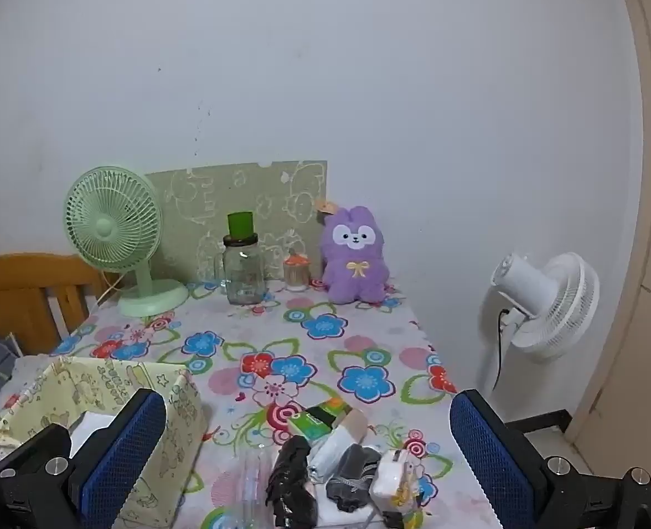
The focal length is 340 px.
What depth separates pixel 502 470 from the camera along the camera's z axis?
0.069 metres

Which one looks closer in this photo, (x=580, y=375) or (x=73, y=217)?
(x=73, y=217)

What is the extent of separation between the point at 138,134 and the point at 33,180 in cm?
38.0

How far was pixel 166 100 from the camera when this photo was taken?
0.670 m

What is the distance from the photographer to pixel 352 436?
1.045 feet

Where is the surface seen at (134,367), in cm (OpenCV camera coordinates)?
(-21.4, 11.2, 32.7)

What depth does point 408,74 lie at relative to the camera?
69.1cm

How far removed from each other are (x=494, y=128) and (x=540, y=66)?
0.269 m

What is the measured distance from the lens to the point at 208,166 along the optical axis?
0.733 meters

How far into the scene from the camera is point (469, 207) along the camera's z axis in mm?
800

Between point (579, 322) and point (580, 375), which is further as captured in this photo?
point (580, 375)

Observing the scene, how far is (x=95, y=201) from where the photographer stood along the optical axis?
1.684ft

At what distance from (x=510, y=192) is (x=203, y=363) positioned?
82.0 cm

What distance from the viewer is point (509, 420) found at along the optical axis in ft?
3.572

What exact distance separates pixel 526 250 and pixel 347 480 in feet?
2.784

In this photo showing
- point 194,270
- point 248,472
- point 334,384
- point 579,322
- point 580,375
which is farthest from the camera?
point 580,375

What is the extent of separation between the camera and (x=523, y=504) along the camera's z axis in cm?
5.5

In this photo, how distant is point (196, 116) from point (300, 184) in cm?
29.3

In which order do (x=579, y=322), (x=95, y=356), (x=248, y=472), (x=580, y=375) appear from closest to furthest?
1. (x=248, y=472)
2. (x=95, y=356)
3. (x=579, y=322)
4. (x=580, y=375)

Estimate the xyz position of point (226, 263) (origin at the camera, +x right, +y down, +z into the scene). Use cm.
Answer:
(-20.2, -0.3, 67.6)

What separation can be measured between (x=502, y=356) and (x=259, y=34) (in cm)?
96.4

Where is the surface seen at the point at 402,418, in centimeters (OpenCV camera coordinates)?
(9.8, 18.8, 38.4)
